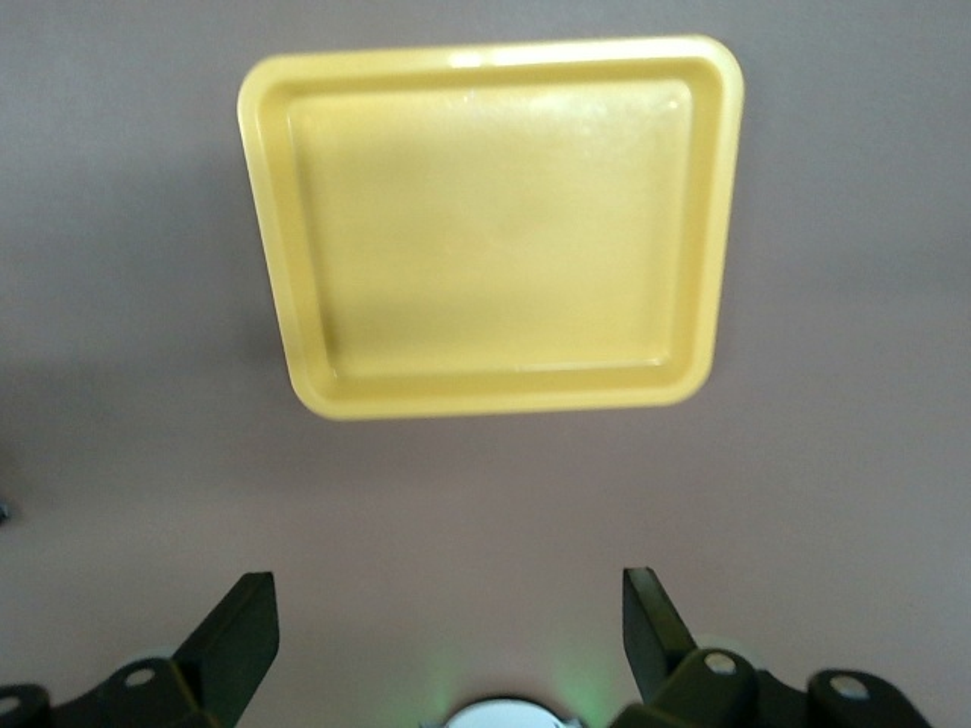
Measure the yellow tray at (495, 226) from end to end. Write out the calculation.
Real span ≈ 33.5 cm
Opposite edges: (262, 239), (729, 218)
Span in the image = √((729 - 262)² + (239 - 218)²) = 467 px
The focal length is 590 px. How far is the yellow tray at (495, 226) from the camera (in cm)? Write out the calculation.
Depth = focal length · real span / span in the image = 590 · 33.5 / 467 = 42.3 cm
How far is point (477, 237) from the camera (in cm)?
44.4
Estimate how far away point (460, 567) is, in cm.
58.0
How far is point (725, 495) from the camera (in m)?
0.543
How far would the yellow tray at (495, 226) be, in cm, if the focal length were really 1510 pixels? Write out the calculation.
Depth = focal length · real span / span in the image = 1510 · 33.5 / 467 = 108.3 cm
